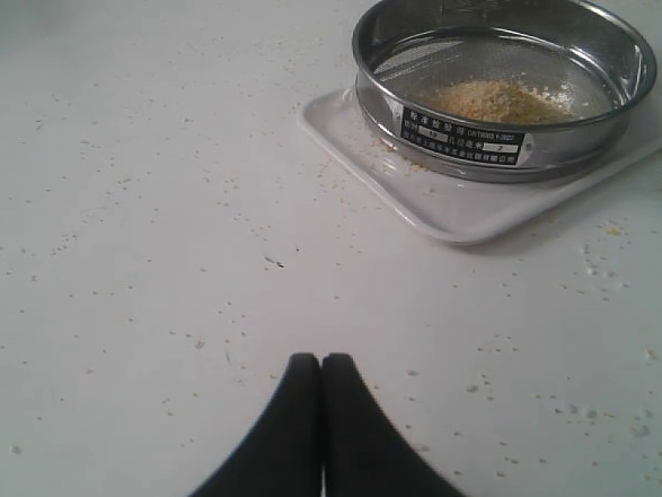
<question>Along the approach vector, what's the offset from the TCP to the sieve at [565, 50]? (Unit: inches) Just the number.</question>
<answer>14.5</answer>
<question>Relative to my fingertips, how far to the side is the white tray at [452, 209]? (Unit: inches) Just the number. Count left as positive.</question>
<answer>-3.4</answer>
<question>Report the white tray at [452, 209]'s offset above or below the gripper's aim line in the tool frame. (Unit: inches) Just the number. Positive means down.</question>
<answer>+1.1</answer>
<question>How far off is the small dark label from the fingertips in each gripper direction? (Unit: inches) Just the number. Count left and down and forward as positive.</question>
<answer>(-3.2, -0.5, +9.6)</answer>
